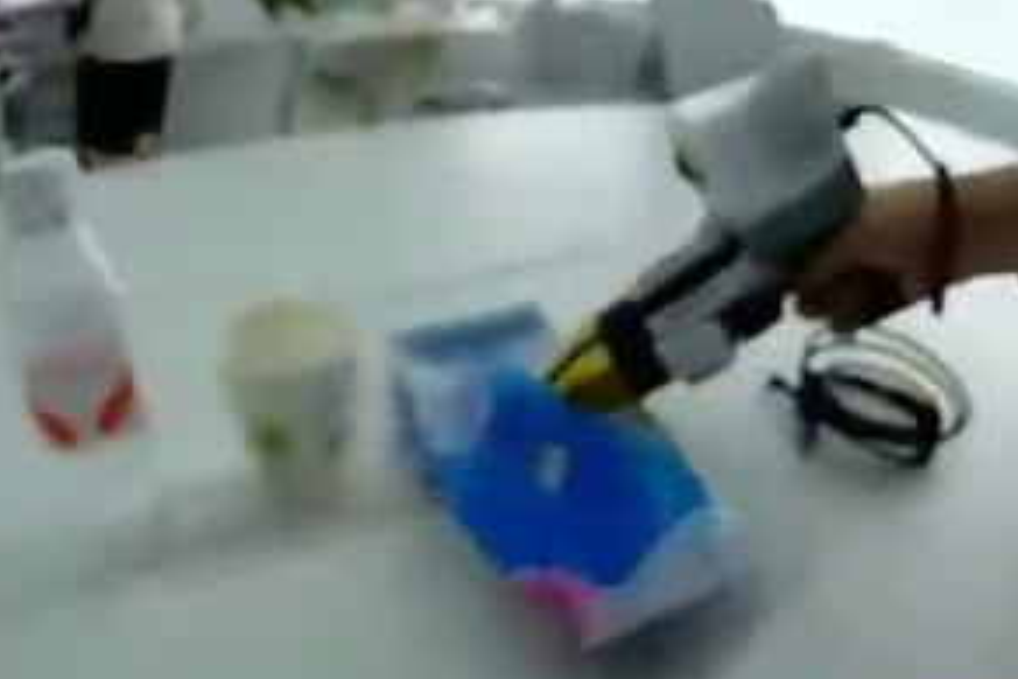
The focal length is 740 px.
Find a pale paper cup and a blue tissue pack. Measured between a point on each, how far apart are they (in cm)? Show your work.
Pale paper cup: at (292, 344), depth: about 33.7 cm
Blue tissue pack: at (589, 509), depth: about 27.6 cm
Difference across the image: about 14.1 cm
Depth difference = 33.7 - 27.6 = 6.1 cm
Total distance = sqrt(difference across the image^2 + depth difference^2) = sqrt(14.1^2 + 6.1^2) = 15.4 cm
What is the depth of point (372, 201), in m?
0.741
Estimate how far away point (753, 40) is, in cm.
151.4
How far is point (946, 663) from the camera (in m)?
0.239
